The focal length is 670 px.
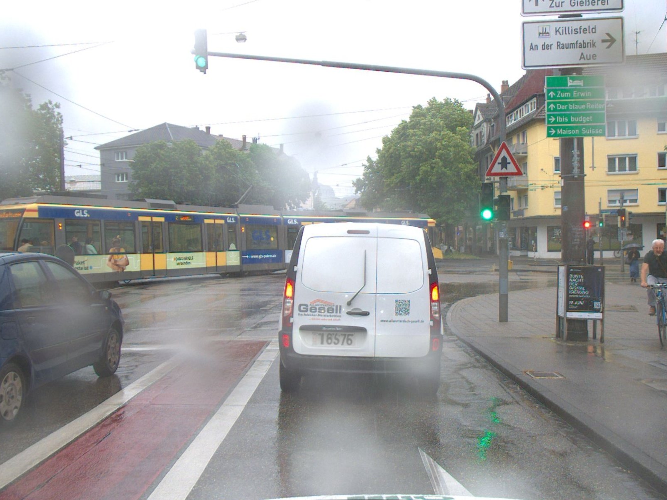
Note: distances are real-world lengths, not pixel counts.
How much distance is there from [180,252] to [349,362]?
78.9ft

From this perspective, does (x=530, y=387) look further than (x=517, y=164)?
No

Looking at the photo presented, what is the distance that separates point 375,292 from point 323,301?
0.54 metres

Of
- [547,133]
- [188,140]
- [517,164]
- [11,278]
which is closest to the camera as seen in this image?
[11,278]

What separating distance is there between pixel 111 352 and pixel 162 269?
20917 millimetres

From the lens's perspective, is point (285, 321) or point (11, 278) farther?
point (285, 321)

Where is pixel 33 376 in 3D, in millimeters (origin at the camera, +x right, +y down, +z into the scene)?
(-2533, 1026, 5837)

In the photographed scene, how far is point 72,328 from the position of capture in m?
6.82

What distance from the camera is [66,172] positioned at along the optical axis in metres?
76.7

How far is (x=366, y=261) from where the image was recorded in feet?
22.5

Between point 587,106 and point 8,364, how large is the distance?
9487 millimetres

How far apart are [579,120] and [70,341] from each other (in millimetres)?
8689

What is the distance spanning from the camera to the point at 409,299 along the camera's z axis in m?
6.82

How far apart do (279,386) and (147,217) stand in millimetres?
22575

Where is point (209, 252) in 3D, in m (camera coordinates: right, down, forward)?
(-5.73, 0.12, 31.37)

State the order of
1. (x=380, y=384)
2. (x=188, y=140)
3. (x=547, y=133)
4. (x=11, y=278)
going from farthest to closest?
(x=188, y=140), (x=547, y=133), (x=380, y=384), (x=11, y=278)

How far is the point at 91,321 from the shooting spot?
7450mm

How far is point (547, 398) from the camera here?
6.63m

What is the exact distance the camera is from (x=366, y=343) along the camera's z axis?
675 centimetres

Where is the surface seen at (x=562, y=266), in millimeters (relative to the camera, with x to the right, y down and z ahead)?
(4087, 274, 11843)

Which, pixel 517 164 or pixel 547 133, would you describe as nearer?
pixel 547 133

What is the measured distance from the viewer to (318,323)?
22.5 feet

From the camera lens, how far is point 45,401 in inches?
229
